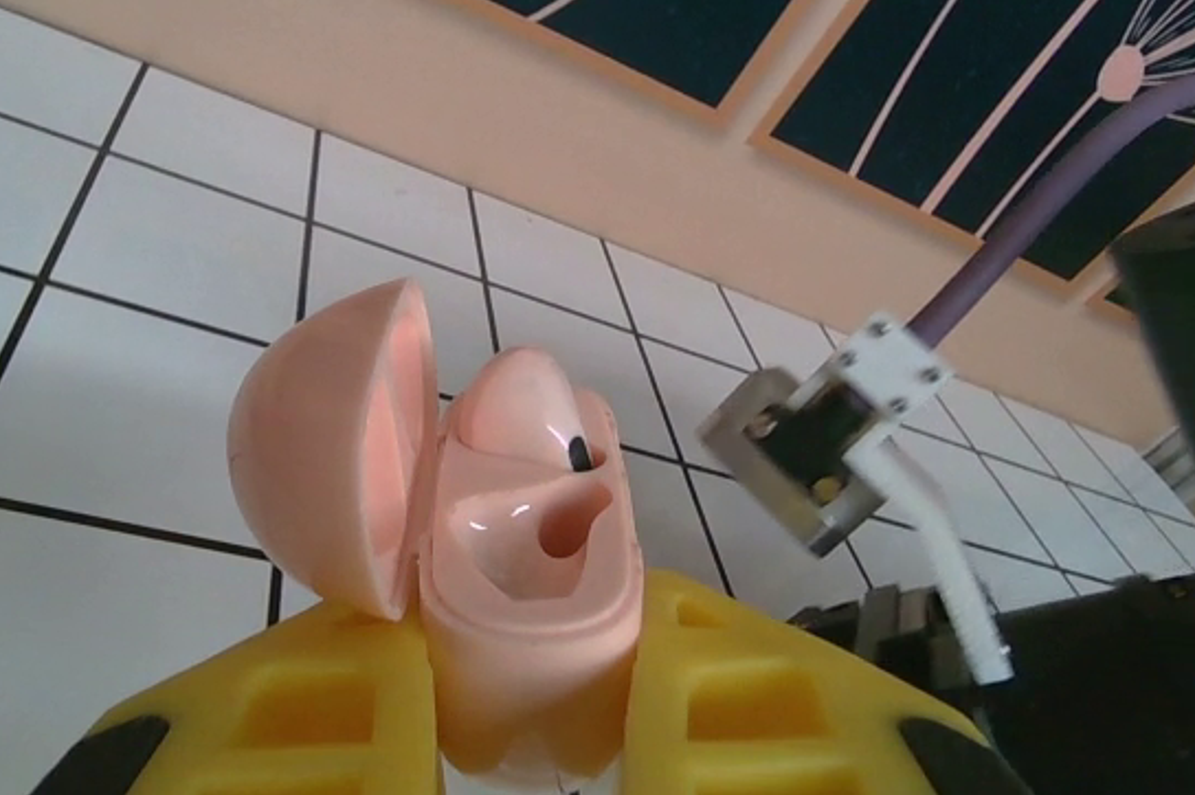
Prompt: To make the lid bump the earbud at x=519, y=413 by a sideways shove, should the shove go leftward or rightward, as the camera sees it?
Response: rightward

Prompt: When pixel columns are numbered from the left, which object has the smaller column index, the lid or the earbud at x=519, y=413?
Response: the lid

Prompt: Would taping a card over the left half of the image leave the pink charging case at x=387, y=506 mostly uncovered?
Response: no

